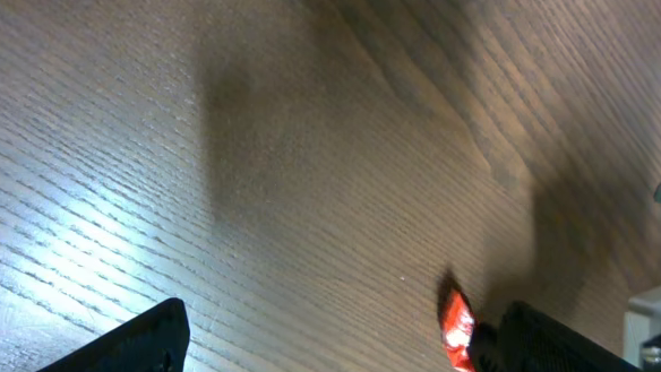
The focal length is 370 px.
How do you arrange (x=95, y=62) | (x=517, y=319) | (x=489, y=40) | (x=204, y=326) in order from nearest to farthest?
(x=517, y=319), (x=95, y=62), (x=204, y=326), (x=489, y=40)

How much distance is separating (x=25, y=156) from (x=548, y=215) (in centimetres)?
29.4

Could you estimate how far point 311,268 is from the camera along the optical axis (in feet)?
0.661

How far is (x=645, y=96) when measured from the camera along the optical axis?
0.842 feet

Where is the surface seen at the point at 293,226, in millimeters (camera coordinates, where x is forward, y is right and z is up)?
(194, -19, -21)

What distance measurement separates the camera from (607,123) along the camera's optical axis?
0.250 m

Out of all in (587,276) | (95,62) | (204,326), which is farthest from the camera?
(587,276)

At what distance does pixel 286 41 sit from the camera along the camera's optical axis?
178mm

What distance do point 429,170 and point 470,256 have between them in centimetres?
6.6

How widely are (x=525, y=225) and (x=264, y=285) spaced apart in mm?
175

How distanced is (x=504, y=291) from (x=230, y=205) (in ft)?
0.625

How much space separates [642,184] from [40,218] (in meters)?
0.381

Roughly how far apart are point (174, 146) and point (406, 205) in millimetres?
127

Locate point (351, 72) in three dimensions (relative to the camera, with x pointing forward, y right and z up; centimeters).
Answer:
(19.0, 1.1, 5.8)

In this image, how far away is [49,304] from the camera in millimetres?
167

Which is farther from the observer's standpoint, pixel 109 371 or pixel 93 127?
pixel 93 127

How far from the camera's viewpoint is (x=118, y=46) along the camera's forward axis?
15.8cm

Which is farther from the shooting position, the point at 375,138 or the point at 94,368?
the point at 375,138

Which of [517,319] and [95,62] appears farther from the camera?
[95,62]

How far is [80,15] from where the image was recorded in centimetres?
15.3

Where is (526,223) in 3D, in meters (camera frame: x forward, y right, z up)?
(0.243, 0.133, -0.025)

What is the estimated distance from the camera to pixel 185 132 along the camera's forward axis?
0.171 m

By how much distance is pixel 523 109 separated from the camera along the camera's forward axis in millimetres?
226
